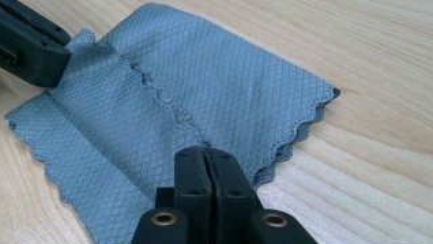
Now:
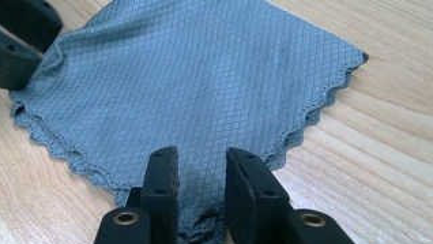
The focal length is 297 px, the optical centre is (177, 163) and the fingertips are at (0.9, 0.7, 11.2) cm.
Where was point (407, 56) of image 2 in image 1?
[382, 89]
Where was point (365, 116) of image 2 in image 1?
[338, 150]
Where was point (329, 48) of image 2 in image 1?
[301, 83]
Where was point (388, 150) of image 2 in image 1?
[361, 186]
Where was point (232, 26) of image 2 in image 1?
[207, 62]
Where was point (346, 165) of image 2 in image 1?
[317, 202]
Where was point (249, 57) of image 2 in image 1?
[224, 93]
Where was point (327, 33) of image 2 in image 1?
[299, 68]
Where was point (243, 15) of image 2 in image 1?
[217, 52]
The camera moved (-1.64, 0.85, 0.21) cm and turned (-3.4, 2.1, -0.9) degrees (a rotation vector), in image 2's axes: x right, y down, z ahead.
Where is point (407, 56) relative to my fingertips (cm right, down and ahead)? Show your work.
Same point in image 1: (382, 89)
Lens distortion: small
Corrected for the turn = (382, 89) rotated by (3.4, -2.1, 0.9) degrees = (371, 75)
Disparity in x = 371 - 407 = -36 px
Pixels from centre = 371 - 177 = 194 px
Depth = (focal length * move right - pixels from centre * move ahead) / disparity = (297 * (-1.64) - 194 * 0.21) / (-36) = (-487.08 - 40.74) / (-36) = -527.82 / (-36) = 14.7 cm
Right of the camera = (x - centre x) * depth / focal length = (407 - 177) * 14.7 / 297 = 11.4 cm
Down from the camera = (y - centre y) * depth / focal length = (56 - 163) * 14.7 / 297 = -5.3 cm
Offset = (right, down, depth) - fingertips = (11.4, -5.3, 14.7) - (0.9, 0.7, 11.2) = (10.5, -6.0, 3.5) cm
Would closing now pinch that exact spot? no
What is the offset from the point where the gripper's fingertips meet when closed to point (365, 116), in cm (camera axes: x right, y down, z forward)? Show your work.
Same point in image 1: (338, 150)
Lens distortion: small
Corrected for the turn = (338, 150) rotated by (3.4, -2.1, 0.9) degrees = (325, 135)
Disparity in x = 325 - 365 = -40 px
Pixels from centre = 325 - 177 = 148 px
Depth = (focal length * move right - pixels from centre * move ahead) / disparity = (297 * (-1.64) - 148 * 0.21) / (-40) = (-487.08 - 31.08) / (-40) = -518.16 / (-40) = 13.0 cm
Right of the camera = (x - centre x) * depth / focal length = (365 - 177) * 13.0 / 297 = 8.2 cm
Down from the camera = (y - centre y) * depth / focal length = (116 - 163) * 13.0 / 297 = -2.1 cm
Offset = (right, down, depth) - fingertips = (8.2, -2.1, 13.0) - (0.9, 0.7, 11.2) = (7.3, -2.8, 1.8) cm
Would closing now pinch that exact spot? no
